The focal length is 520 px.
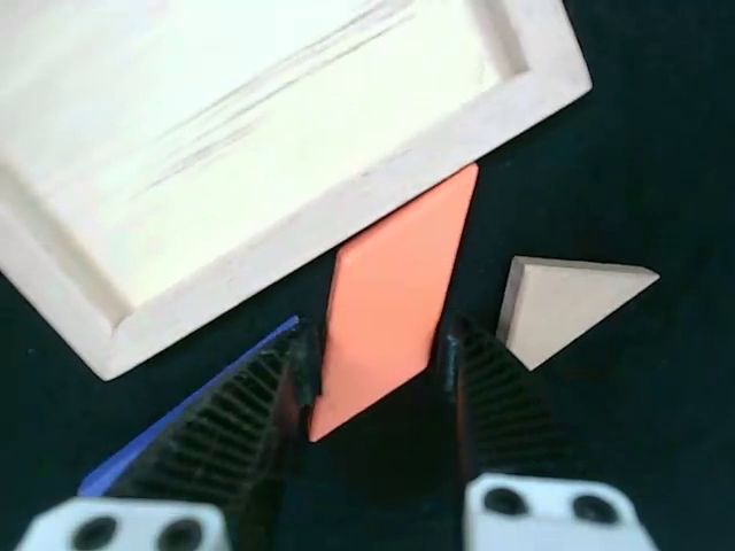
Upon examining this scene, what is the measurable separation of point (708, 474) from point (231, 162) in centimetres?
16.7

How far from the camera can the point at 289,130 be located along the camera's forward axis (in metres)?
0.109

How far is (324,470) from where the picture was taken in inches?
5.58

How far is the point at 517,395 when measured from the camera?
0.332 feet

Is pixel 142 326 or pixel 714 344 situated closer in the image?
pixel 142 326

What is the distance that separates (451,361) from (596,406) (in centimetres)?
5.6

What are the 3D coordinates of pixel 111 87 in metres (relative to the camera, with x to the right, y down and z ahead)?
(-0.049, -0.035, 0.102)

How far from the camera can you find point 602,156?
0.402 feet

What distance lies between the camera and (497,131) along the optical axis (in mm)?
111

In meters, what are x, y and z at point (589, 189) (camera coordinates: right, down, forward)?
(0.054, -0.019, 0.125)

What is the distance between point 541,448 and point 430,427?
0.056m

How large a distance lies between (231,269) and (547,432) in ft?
0.234

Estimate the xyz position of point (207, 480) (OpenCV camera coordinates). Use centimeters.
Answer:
(-2.5, 3.4, 8.4)

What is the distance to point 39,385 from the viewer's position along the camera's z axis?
123mm

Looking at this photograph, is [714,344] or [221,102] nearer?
[221,102]

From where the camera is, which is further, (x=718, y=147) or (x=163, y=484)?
(x=718, y=147)

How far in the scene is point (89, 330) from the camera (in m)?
0.114

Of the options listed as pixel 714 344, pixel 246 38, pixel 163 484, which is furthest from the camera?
pixel 714 344

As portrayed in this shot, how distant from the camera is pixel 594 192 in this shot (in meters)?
0.125

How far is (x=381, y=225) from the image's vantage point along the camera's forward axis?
121 millimetres

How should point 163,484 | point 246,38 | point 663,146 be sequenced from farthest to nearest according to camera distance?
1. point 663,146
2. point 246,38
3. point 163,484

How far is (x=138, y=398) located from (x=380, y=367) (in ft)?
0.196

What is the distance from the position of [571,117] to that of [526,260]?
3.4cm
